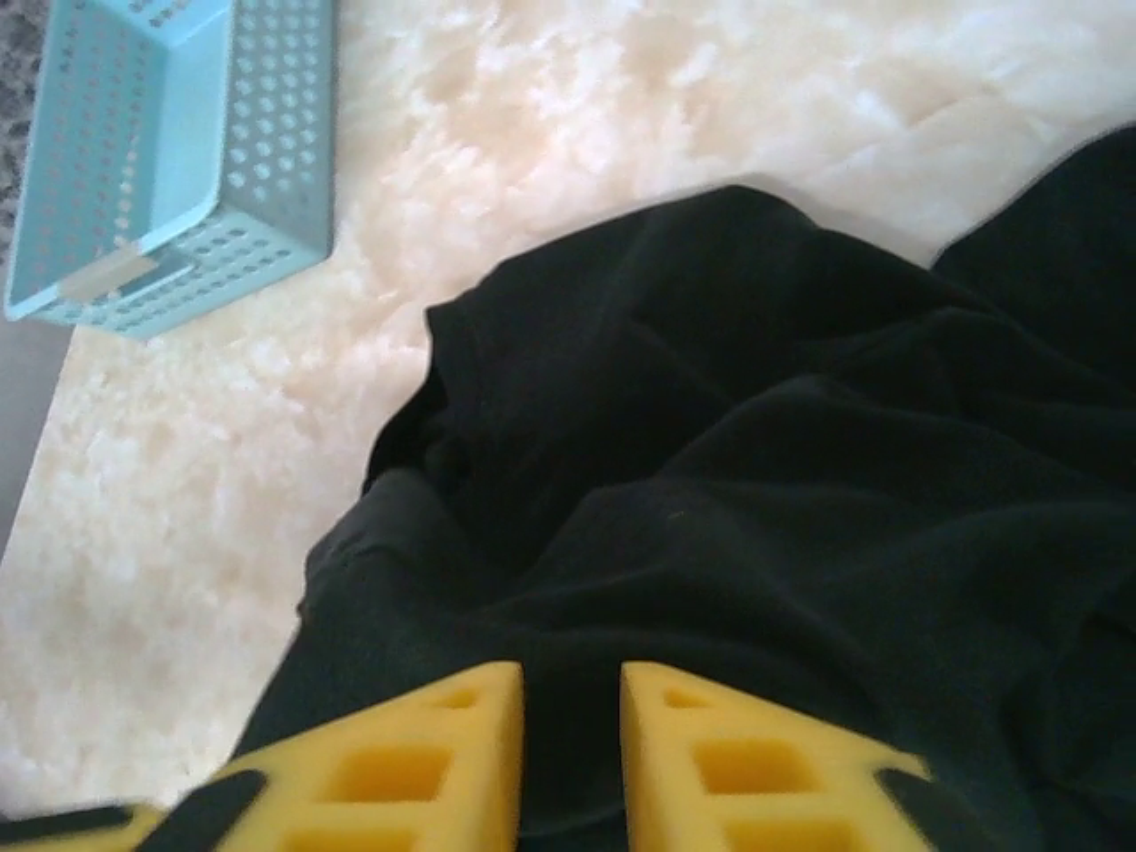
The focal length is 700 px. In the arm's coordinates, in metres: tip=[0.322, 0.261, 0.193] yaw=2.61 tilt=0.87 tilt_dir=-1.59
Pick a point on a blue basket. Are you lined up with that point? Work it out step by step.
Blue basket: pixel (265, 162)
Where the gripper would land if lowered straight down: (827, 656)
Offset right in the picture ≈ -0.257 m
Offset up in the picture ≈ 0.258 m
Picture right, in the arm's axes = (cos(yaw), sin(yaw)) = (cos(2.61), sin(2.61)) = (-0.862, 0.507)
Picture up, in the arm's axes = (-sin(yaw), cos(yaw)) = (-0.507, -0.862)
Move = offset right × picture right + offset up × picture up = -0.257 × (-0.862, 0.507) + 0.258 × (-0.507, -0.862) = (0.091, -0.353) m
Target = tip + move = (0.322, 0.261) + (0.091, -0.353) = (0.413, -0.092) m
Length of the move = √(0.091² + (-0.353)²) = 0.365 m
Lined up (within 0.02 m)? 0.365 ≥ 0.02, so no
